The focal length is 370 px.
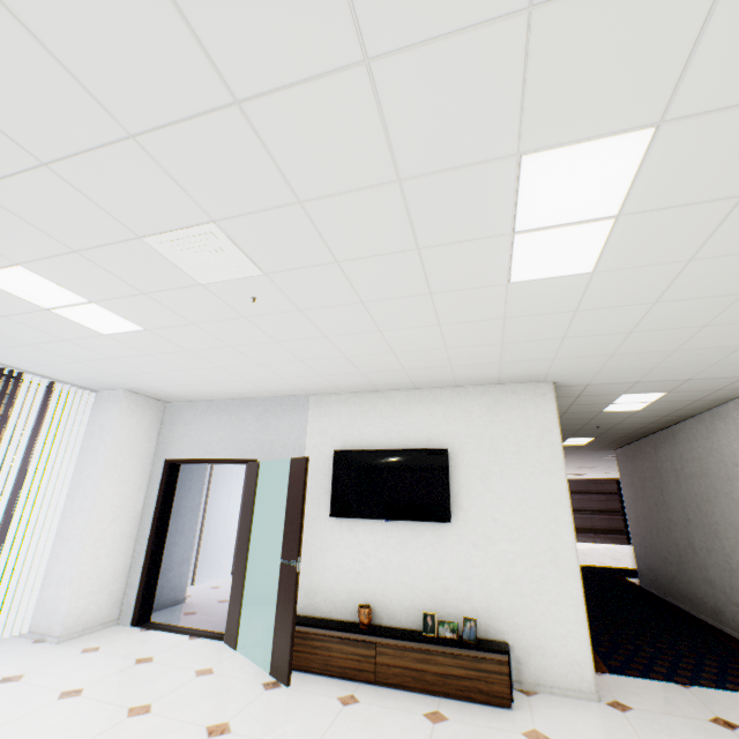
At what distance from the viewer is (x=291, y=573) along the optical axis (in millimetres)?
3738

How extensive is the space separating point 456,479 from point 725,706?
2.94 m

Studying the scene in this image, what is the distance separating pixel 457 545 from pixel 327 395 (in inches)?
96.1

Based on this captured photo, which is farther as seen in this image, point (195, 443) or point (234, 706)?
point (195, 443)

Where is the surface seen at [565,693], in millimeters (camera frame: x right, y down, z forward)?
(1789, 2960, 3377)

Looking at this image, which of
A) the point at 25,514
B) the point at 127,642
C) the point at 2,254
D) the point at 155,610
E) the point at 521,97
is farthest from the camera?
the point at 155,610

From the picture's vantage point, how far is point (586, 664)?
3.41m

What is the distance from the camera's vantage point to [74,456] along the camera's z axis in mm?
5047

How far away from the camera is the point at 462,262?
2227 millimetres

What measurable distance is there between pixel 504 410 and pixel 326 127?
12.1 feet

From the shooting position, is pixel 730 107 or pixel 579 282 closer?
pixel 730 107

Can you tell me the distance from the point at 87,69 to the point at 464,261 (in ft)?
6.07

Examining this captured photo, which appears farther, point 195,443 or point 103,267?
point 195,443

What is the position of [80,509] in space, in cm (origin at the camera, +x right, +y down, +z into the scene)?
(-370, 179, 472)

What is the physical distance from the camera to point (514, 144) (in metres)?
1.49

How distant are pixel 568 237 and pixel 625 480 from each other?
355 inches

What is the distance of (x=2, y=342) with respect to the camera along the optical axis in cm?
366

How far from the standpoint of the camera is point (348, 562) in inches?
169

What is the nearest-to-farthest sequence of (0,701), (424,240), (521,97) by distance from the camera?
(521,97), (424,240), (0,701)

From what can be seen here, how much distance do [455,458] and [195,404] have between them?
156 inches

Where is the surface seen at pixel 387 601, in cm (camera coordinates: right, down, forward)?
(20, 254, 405)

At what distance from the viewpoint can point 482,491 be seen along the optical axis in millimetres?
4137

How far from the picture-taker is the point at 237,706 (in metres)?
3.05
